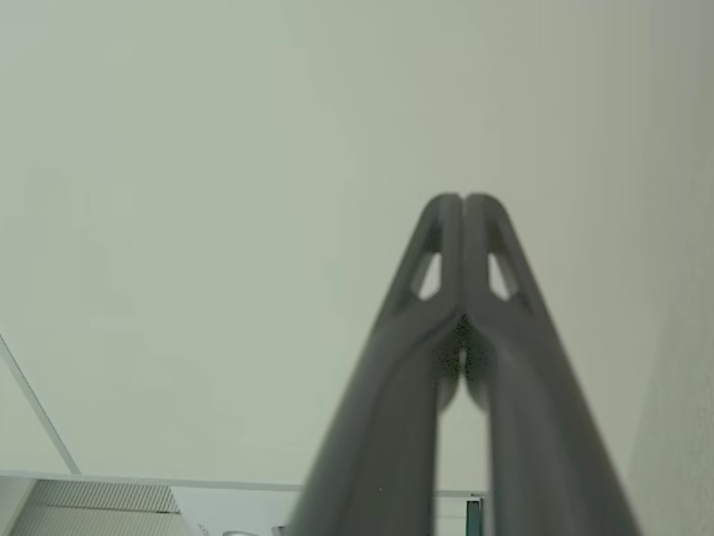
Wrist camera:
(1) How far is pixel [310, 340] from pixel [11, 129]? In meters, please.
Solution: 0.491
(2) Would you say pixel [310, 340] sits under 2.2 meters away from the camera?
Solution: Yes
(3) At what distance from the camera does pixel [23, 89] appear? In meters, please.
Solution: 0.839
(4) Pixel [628, 207] is how far from the camera? In meters, please.
Solution: 0.779
